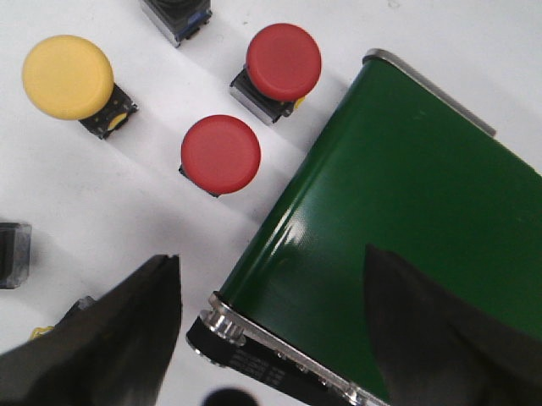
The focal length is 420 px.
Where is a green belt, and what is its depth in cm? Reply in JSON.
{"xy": [406, 194], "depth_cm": 22.4}
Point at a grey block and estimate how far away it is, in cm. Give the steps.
Pixel: (13, 254)
Endpoints: (16, 222), (16, 288)
Size in the image = 288 - 222 = 66 px
Actual size ≈ 3.7 cm
Depth = focal length * actual size / size in the image = 420 * 3.7 / 66 = 23.5 cm
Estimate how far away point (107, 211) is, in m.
0.262
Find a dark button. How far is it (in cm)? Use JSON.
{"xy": [176, 17], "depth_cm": 23.6}
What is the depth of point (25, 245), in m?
0.248
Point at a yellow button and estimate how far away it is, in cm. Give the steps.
Pixel: (68, 76)
Endpoints: (39, 42), (111, 132)
Size in the image = sqrt((111 - 39)^2 + (132 - 42)^2) = 115 px
Actual size ≈ 5.6 cm
Depth = focal length * actual size / size in the image = 420 * 5.6 / 115 = 20.5 cm
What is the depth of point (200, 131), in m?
0.199
